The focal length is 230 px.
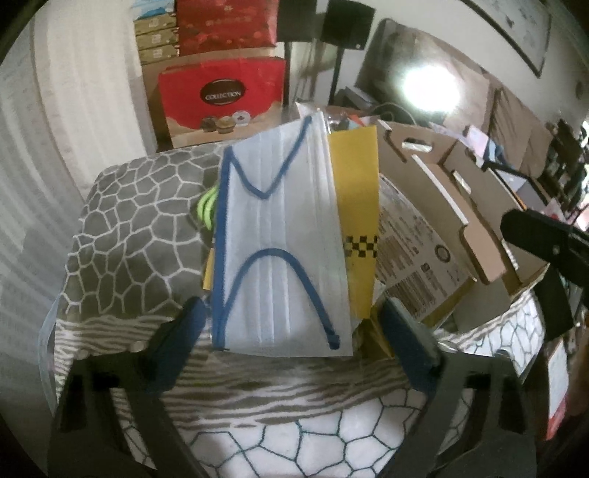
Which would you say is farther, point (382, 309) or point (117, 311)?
point (117, 311)

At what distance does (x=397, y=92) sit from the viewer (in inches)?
26.18

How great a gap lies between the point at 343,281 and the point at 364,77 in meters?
1.151

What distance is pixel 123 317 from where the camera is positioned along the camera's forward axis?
0.141 m

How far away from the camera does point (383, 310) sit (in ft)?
0.327

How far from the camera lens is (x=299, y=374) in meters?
0.134

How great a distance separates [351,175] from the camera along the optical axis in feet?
0.435

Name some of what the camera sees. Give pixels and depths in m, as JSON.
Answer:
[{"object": "face mask", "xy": [280, 235], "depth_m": 0.143}, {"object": "yellow packet", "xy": [363, 221], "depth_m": 0.122}]

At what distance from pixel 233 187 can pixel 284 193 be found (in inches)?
1.96

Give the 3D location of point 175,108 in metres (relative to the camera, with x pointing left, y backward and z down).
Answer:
(0.303, -0.459, -0.333)

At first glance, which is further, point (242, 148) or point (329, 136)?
point (242, 148)

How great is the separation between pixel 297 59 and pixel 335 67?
0.186 metres

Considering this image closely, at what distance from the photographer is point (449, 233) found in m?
0.162

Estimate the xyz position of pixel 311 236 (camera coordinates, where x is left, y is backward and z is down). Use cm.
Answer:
(-1.1, -13.3, -0.1)

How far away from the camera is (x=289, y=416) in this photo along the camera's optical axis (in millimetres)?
115

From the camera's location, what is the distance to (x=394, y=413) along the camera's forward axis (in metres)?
0.115

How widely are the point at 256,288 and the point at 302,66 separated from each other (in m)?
1.077
